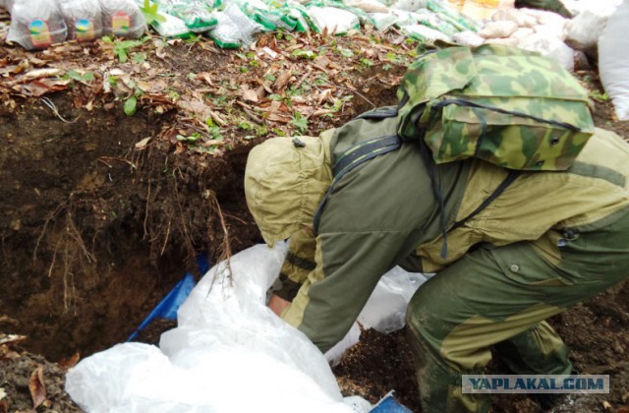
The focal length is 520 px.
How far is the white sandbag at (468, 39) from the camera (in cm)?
515.2
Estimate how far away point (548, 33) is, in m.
5.324
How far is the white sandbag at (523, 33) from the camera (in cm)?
525.2
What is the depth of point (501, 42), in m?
5.117
